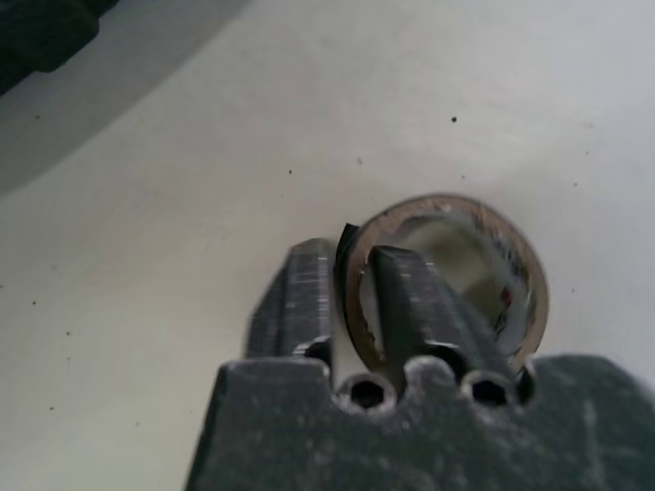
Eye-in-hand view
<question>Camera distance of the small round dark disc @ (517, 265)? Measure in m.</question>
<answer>0.106</answer>
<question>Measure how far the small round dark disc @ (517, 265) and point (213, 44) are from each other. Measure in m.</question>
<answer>0.102</answer>
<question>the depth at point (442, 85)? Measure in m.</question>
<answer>0.115</answer>
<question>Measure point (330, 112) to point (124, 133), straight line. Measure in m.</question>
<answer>0.058</answer>
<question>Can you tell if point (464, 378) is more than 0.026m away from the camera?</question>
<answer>Yes.</answer>
